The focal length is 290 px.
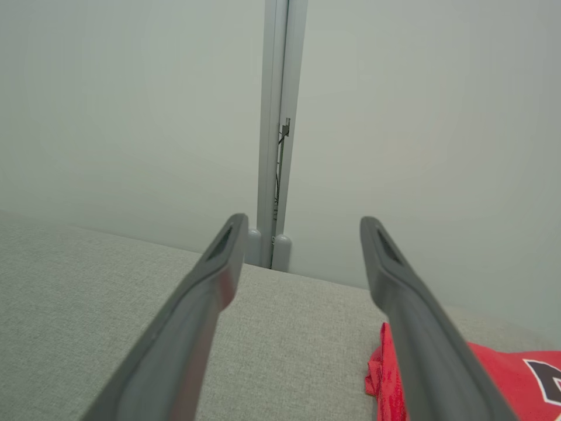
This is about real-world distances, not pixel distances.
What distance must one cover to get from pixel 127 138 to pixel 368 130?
1.674 feet

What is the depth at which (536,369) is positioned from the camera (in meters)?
0.220

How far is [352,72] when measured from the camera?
458mm

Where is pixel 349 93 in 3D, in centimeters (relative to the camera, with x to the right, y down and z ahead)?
(11.7, -19.9, 47.4)

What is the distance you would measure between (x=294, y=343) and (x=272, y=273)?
0.127 metres

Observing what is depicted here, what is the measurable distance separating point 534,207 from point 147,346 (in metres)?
0.630

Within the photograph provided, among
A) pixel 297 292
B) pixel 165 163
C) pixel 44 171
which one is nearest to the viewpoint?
pixel 297 292

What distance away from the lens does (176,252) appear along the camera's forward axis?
1.360ft

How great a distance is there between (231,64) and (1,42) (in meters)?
0.539

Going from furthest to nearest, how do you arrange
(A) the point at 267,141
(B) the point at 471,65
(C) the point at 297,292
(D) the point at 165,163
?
(D) the point at 165,163
(A) the point at 267,141
(B) the point at 471,65
(C) the point at 297,292

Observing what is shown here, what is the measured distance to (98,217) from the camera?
2.584ft

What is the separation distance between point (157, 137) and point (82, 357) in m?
0.477

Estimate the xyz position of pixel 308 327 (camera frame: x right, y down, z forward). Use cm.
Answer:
(2.9, 12.0, 29.2)

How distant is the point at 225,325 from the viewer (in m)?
0.287

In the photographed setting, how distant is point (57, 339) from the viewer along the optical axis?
0.848ft

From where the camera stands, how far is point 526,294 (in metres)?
0.542

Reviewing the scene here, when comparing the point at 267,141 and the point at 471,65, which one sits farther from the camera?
the point at 267,141

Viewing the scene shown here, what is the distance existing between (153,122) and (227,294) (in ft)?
2.012

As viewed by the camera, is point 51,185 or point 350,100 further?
point 51,185

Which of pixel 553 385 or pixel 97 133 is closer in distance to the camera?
pixel 553 385

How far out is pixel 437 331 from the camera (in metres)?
0.062

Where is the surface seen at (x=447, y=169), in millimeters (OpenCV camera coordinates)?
(298, -73, 481)

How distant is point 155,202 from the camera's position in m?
0.707
